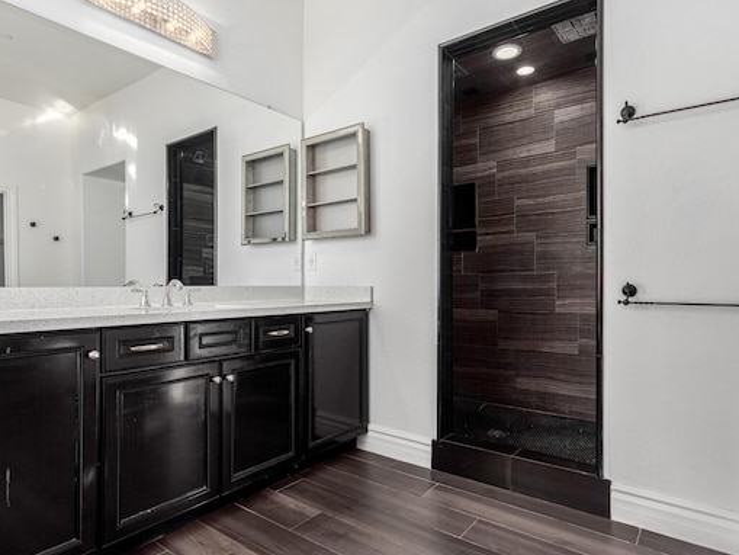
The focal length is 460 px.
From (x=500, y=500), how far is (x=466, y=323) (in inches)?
64.1

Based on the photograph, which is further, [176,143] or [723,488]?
[176,143]

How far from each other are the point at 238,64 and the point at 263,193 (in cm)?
75

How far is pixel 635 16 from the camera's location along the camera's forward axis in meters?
1.88

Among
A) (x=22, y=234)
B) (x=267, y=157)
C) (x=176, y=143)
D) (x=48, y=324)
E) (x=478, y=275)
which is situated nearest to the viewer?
(x=48, y=324)

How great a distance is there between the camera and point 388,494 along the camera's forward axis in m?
2.14

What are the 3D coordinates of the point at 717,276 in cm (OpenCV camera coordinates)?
(130, 0, 168)

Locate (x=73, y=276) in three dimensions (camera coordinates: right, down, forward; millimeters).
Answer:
(-1306, -2, 2066)

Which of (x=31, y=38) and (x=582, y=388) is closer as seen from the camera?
(x=31, y=38)

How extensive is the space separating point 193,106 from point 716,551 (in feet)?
9.98

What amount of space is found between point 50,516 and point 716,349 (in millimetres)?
2364

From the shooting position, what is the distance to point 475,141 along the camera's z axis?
3.50m

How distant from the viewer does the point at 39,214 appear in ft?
6.59

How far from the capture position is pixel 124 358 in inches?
65.4

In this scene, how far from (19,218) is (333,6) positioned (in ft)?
7.19

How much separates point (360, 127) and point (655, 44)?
1506 millimetres

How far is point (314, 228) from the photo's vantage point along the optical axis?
3.03 m

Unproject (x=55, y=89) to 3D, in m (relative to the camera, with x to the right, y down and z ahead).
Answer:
(-1.35, -0.81, 2.03)

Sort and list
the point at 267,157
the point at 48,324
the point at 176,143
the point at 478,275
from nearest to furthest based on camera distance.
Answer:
the point at 48,324, the point at 176,143, the point at 267,157, the point at 478,275

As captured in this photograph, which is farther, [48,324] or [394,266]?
[394,266]

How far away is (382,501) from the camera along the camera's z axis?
207 centimetres

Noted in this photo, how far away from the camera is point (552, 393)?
315 centimetres

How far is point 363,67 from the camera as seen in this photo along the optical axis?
111 inches
